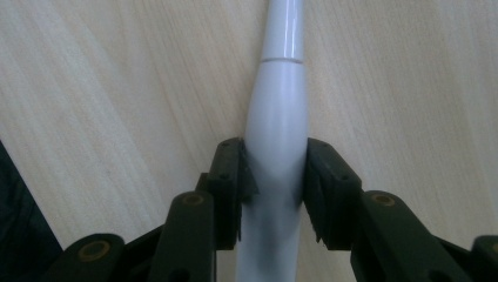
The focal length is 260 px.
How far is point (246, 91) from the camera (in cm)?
11.3
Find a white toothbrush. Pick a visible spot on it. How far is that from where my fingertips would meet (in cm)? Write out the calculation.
Where the fingertips would meet: pixel (268, 155), depth ≈ 11.2 cm
White toothbrush: pixel (276, 123), depth ≈ 8.3 cm
Forward = object depth - fingertip depth = 8.3 - 11.2 = -2.9 cm
Right of the fingertips ≈ 0.0 cm
Down from the fingertips ≈ -1.2 cm
Straight-line distance = √(forward² + right² + down²) = √((-2.9)² + 0.0² + (-1.2)²) = 3.1 cm
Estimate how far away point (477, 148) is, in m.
0.124
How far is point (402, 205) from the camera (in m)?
0.066
